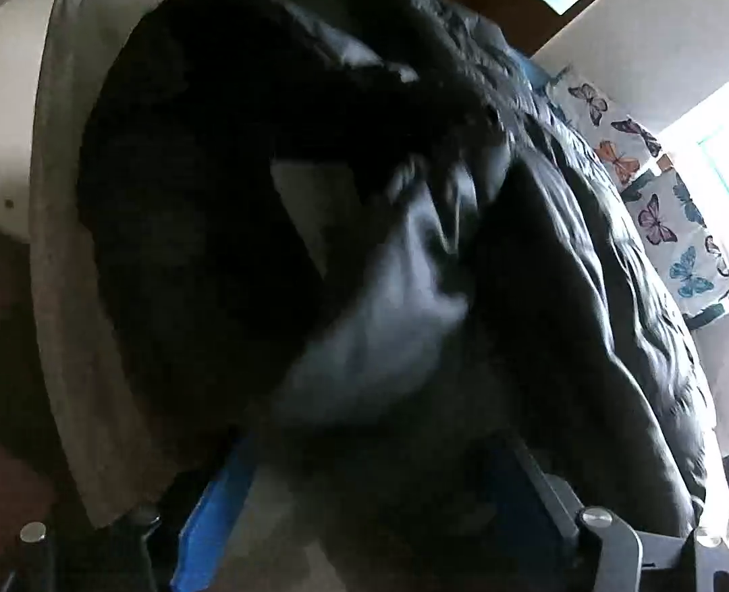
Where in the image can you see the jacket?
[570,273]

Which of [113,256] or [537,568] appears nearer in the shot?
[537,568]

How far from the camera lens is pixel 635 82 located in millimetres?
1677

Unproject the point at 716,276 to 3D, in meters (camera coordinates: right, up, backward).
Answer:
(1.606, 0.121, -1.395)

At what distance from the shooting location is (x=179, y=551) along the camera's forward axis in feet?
0.199

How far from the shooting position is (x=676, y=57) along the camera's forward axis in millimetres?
1456

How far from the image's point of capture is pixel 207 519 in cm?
7.3

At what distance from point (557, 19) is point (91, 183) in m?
2.798

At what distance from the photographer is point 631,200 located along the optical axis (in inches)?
64.82

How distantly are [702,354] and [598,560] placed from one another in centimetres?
207.8

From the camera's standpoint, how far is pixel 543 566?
6.8 centimetres

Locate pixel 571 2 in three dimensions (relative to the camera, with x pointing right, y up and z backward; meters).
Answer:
(1.291, 1.893, -1.906)

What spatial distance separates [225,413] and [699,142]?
3.170 meters

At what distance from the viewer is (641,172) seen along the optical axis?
5.368 feet

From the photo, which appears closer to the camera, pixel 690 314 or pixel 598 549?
pixel 598 549

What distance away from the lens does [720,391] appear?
4.448ft

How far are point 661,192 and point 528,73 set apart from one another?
844mm

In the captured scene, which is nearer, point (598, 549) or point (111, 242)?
point (598, 549)
